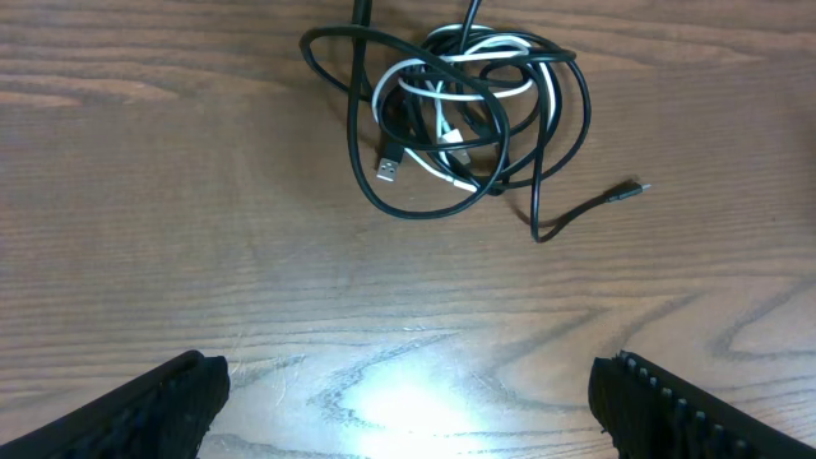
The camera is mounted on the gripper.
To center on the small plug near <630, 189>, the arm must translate right.
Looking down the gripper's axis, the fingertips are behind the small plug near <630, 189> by 21.9 centimeters.
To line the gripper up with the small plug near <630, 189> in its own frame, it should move 16.3 centimeters to the right and 3.6 centimeters down.
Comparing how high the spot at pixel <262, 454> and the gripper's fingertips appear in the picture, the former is lower.
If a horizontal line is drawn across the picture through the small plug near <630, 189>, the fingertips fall below it.
